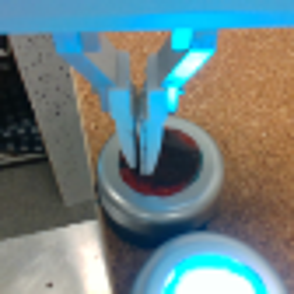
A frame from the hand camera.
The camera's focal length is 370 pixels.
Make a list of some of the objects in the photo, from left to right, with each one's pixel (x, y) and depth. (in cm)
- silver round container: [166, 267], 15.4 cm
- silver round container: [190, 208], 17.5 cm

